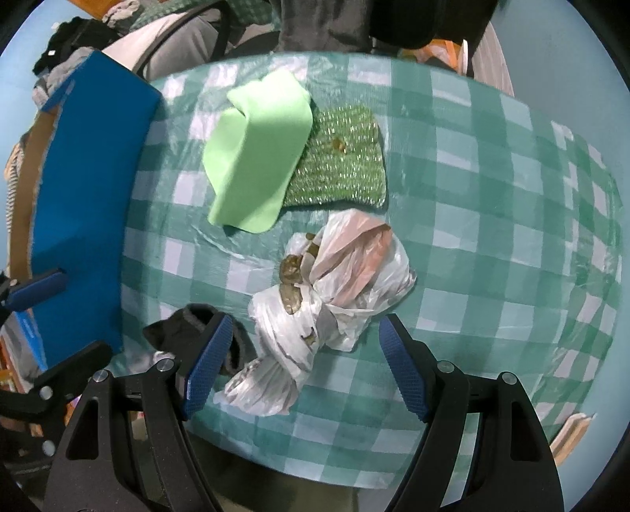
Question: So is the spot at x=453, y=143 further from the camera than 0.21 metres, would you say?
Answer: no

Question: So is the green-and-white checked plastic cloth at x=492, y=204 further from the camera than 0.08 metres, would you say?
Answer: yes

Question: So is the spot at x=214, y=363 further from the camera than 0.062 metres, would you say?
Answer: yes

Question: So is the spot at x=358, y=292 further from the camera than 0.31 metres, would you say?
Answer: no

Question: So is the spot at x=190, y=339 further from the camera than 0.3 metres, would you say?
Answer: no

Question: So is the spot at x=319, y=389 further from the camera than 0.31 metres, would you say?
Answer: no

